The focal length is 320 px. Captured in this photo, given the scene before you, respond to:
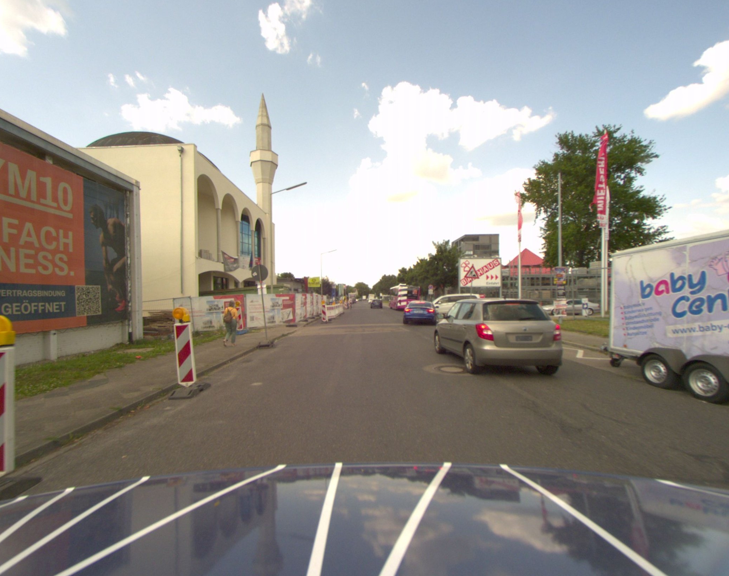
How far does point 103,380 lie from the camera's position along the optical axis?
6.38 metres

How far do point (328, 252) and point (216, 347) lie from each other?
3773 cm

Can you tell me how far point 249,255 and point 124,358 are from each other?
28262mm

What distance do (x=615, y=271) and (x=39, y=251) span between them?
16.7m

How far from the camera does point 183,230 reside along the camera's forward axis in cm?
2019

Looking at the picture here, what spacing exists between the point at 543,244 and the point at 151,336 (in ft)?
141

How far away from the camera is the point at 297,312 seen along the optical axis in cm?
1915

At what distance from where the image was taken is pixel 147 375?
688 cm

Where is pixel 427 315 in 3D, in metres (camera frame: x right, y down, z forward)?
(3.21, 1.50, 17.42)

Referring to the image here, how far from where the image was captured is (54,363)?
10.5 meters

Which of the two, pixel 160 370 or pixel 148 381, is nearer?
pixel 148 381

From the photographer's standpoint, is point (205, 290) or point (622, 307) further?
point (205, 290)

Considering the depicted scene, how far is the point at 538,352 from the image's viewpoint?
203 inches

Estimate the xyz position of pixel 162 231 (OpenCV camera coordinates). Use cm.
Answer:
(-1332, -366, 2018)

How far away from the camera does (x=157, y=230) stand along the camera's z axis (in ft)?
66.2

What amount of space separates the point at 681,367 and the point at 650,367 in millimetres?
569

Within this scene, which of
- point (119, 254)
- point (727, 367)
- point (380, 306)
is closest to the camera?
point (727, 367)

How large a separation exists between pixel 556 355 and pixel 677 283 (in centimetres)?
265

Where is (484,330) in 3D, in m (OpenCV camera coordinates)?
(2.08, 0.75, 5.84)

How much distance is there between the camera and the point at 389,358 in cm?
922

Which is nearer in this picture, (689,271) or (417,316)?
(689,271)

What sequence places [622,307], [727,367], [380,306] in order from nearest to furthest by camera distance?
1. [727,367]
2. [622,307]
3. [380,306]

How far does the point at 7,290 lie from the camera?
913cm
